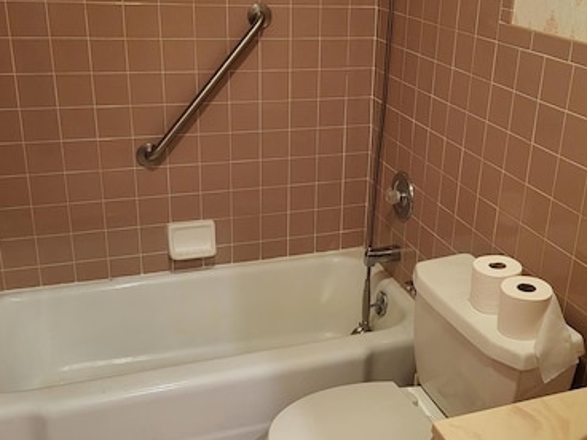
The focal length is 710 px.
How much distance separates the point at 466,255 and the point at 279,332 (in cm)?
105

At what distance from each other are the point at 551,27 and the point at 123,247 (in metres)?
1.62

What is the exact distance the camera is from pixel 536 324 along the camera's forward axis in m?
1.41

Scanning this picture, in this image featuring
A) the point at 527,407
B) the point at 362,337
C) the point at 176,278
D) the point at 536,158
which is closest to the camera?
the point at 527,407

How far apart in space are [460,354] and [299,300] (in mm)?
1157

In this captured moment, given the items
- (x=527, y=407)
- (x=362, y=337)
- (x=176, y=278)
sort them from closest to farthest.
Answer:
1. (x=527, y=407)
2. (x=362, y=337)
3. (x=176, y=278)

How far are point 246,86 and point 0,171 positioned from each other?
2.66ft

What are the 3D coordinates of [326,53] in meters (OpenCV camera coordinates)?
(0.12, -0.58, 2.46)

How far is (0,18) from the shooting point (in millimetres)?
2186

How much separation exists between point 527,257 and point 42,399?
1.32 meters

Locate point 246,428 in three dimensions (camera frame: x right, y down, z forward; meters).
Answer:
(-0.14, 0.62, 2.15)

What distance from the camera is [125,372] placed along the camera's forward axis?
2.55 m

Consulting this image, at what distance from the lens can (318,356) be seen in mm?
2111

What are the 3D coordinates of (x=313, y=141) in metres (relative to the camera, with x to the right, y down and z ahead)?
(0.07, -0.29, 2.57)

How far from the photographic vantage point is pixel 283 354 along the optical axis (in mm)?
2124

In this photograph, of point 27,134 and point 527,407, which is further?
point 27,134

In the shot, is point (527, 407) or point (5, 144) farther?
point (5, 144)

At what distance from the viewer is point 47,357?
2.51m

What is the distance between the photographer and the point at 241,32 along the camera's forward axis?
92.9 inches

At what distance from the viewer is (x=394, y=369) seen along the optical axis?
7.21 feet

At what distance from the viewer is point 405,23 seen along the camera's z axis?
7.37 ft

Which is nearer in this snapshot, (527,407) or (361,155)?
(527,407)

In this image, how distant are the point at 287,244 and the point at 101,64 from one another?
0.92m
